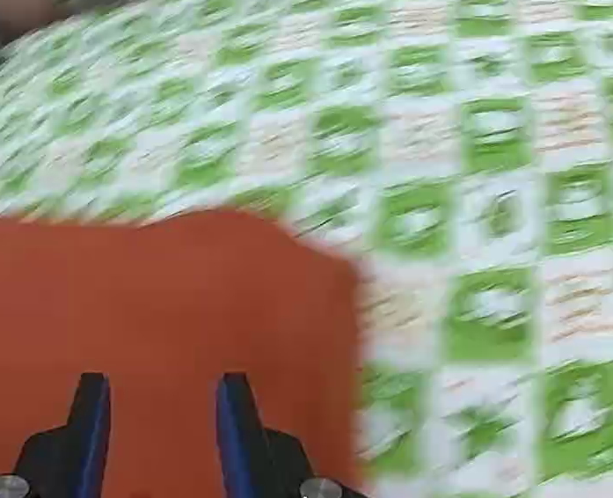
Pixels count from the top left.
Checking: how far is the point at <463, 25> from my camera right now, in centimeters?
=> 29.9 centimeters from the camera.
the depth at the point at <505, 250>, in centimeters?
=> About 22.3 centimeters from the camera.
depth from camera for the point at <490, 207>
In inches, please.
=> About 9.3 inches from the camera.
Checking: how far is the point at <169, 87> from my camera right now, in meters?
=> 0.345 meters.
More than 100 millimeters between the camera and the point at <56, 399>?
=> Yes.
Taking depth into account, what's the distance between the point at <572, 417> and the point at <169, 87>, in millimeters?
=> Close to 305 millimeters.
